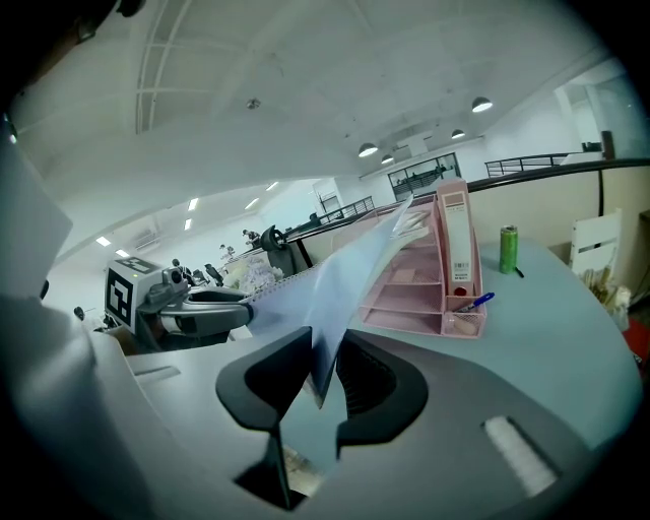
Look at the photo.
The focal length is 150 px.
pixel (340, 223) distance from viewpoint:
0.90 meters.
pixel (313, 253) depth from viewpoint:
1.05 meters.
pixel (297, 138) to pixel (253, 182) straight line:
1.59 meters.
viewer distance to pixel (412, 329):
0.34 meters.
